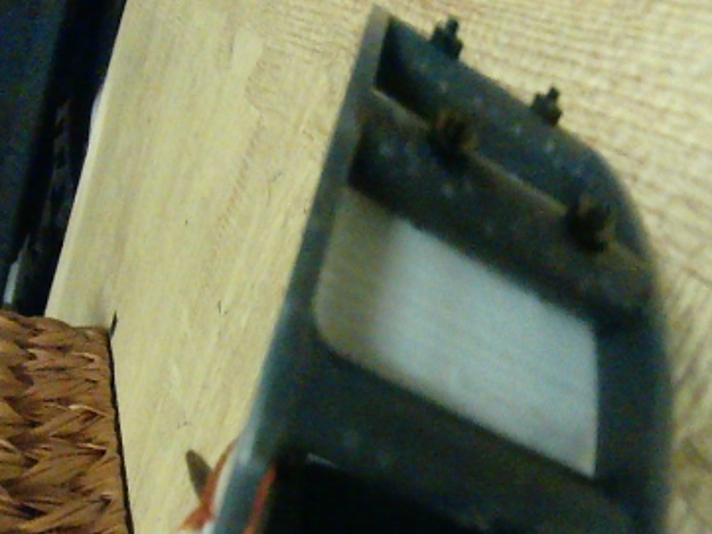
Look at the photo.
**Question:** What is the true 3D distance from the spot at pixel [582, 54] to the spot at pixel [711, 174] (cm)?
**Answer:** 3.1cm.

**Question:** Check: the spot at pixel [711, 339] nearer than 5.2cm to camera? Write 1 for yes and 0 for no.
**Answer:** 0

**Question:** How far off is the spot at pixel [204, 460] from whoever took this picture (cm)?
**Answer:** 18.2cm.

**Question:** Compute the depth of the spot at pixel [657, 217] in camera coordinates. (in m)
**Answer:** 0.078m.

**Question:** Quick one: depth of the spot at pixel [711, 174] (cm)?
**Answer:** 7.4cm.

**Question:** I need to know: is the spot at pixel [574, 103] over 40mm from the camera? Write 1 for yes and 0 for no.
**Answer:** 1

